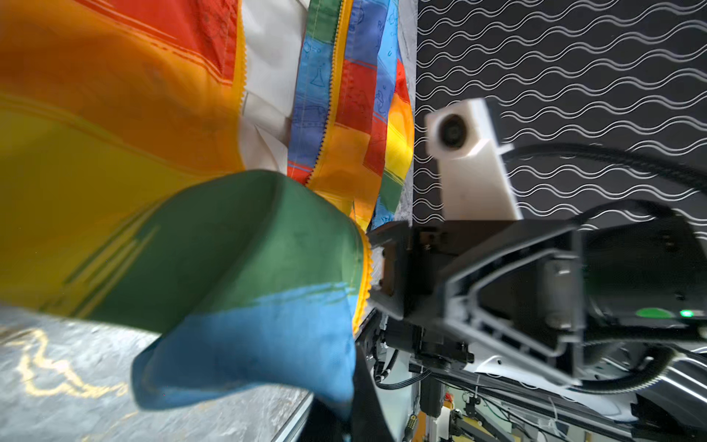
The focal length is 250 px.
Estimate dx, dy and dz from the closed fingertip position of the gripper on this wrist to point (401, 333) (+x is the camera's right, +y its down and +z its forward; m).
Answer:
(0.095, 0.151, 0.334)

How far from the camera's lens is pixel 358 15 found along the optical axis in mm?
204

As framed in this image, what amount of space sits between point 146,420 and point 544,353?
0.20 metres

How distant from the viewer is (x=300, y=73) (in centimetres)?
19.2

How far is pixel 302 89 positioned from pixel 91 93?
12.8 cm

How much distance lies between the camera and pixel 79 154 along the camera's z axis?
0.269 feet

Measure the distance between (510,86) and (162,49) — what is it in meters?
0.71

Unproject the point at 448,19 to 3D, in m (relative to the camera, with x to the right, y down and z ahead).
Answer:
(0.265, -0.463, 0.645)

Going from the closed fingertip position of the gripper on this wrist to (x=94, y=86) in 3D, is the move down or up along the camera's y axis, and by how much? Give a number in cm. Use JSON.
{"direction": "up", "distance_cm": 9.2}

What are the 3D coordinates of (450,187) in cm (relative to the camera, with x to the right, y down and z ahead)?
(7.5, -1.5, 18.0)

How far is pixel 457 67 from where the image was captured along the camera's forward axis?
0.64 metres

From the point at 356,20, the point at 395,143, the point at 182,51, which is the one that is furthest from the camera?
the point at 395,143

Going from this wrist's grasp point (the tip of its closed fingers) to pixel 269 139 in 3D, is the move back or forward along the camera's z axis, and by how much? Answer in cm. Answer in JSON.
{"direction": "forward", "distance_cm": 7.4}

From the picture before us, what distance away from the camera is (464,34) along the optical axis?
630mm

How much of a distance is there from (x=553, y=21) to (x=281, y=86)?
69.5 centimetres

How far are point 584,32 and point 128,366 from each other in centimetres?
84.7

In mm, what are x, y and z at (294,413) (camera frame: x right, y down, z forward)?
(-54, 195, 252)

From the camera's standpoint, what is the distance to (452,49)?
0.65 meters

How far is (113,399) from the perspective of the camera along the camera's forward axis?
0.389 ft

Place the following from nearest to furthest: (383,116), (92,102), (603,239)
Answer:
(92,102), (603,239), (383,116)

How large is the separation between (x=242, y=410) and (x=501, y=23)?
82.5 cm

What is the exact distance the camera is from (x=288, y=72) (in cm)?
18.7

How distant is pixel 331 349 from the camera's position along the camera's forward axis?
0.226 ft

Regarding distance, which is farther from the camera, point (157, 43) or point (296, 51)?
point (296, 51)

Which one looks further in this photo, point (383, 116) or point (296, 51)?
point (383, 116)

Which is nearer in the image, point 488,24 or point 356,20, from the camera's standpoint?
point 356,20

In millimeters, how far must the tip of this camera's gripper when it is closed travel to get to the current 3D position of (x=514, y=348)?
68
